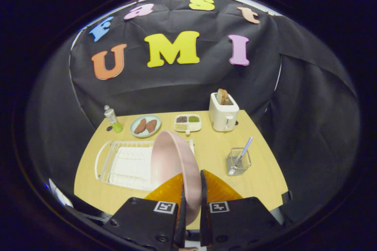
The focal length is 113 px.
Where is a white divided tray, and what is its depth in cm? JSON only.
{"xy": [188, 123], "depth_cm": 69.2}
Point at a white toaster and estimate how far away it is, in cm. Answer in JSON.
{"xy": [223, 111], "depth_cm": 54.2}
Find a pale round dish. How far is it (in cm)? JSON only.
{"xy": [145, 125], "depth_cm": 66.5}
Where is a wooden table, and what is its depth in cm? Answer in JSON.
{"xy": [213, 153], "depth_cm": 53.0}
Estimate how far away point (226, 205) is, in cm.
6.1
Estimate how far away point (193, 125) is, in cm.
67.7
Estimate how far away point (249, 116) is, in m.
1.01
